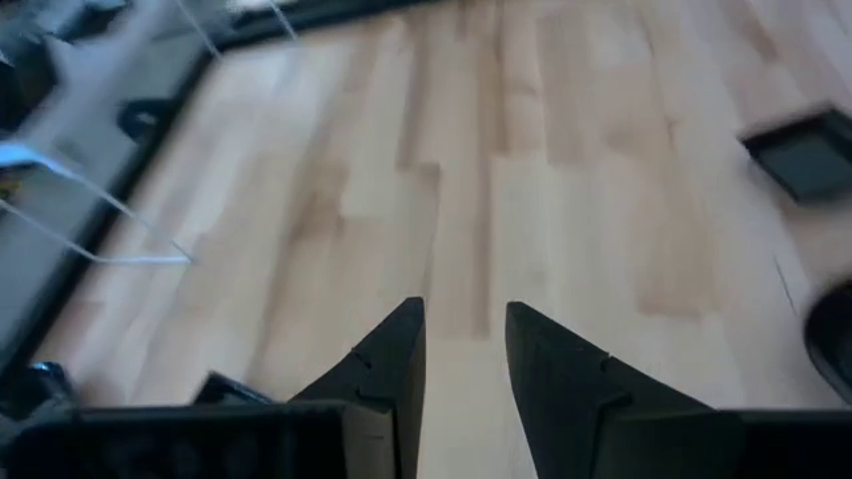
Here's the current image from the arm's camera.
Q: Tell me whether the small square plate at column 800, row 151 is left or right of the end effector.
A: left B: right
A: B
Q: How much approach distance remains between the fingertips and the small square plate at column 800, row 151?
A: 10.2 centimetres B: 64.4 centimetres C: 34.8 centimetres D: 18.8 centimetres
A: D
